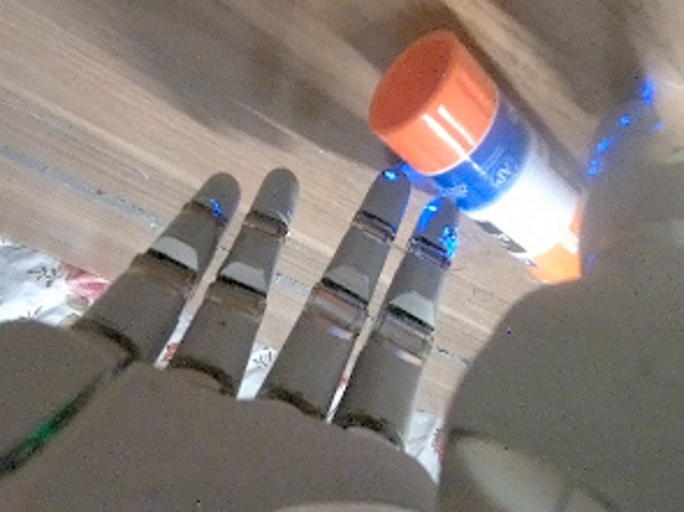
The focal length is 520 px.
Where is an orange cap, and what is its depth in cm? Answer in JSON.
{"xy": [434, 103], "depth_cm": 11.0}
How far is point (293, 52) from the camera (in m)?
0.146
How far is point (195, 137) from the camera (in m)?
0.207
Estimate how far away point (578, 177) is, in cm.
15.6
